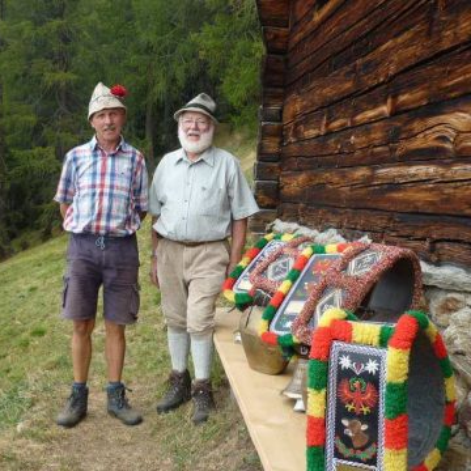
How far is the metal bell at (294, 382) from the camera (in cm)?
255.5
